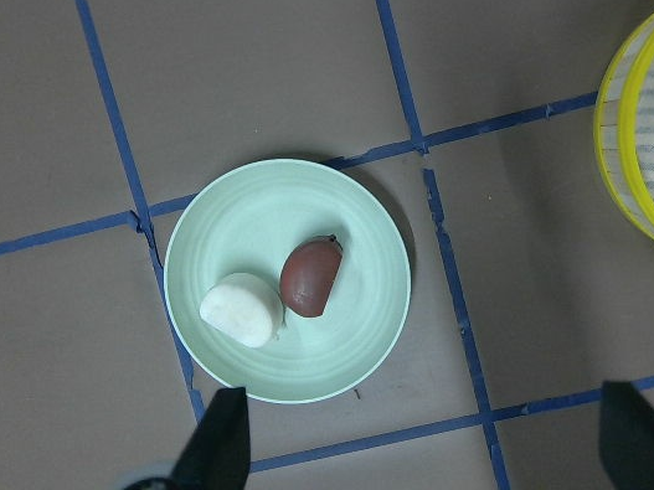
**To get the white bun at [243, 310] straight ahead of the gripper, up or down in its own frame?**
Move down.

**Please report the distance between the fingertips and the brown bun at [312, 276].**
Looks like 29.4 cm.

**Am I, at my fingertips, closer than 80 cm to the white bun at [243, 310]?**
yes

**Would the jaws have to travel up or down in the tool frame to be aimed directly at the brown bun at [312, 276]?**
Go down.

